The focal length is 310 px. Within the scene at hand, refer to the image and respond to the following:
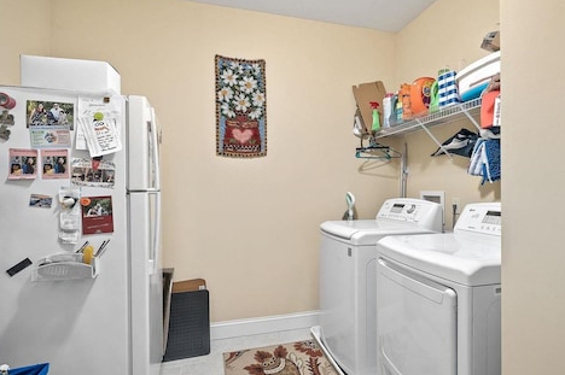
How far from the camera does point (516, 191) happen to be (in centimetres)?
84

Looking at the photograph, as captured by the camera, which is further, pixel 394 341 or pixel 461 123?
pixel 461 123

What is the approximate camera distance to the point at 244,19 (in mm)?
2589

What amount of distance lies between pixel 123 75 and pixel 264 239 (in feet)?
5.38

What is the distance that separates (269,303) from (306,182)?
106 cm

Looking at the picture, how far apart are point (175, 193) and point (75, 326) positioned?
1.18 metres

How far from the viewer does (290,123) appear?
2657 millimetres

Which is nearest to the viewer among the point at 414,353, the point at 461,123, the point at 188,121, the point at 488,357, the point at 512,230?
the point at 512,230

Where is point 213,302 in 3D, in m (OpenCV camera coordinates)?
(-0.54, 0.91, 2.52)

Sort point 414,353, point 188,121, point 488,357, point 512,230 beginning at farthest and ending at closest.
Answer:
point 188,121 > point 414,353 > point 488,357 > point 512,230

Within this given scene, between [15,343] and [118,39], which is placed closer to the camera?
[15,343]

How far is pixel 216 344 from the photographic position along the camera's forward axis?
2.44 meters

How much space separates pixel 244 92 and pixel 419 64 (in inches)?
57.8

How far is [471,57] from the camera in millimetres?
1985

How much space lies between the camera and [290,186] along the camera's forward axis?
2662mm

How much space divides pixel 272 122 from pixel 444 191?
146cm

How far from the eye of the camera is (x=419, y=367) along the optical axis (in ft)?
3.94

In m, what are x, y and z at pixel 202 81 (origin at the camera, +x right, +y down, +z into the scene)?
(-0.62, -0.84, 2.52)

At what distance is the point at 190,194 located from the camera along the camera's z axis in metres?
2.50

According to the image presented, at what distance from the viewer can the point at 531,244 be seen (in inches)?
31.3

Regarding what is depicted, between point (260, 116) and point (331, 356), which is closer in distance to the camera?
point (331, 356)

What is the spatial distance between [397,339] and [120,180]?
1440 mm

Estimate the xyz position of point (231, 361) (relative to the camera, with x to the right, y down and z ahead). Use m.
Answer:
(-0.34, 1.20, 2.19)
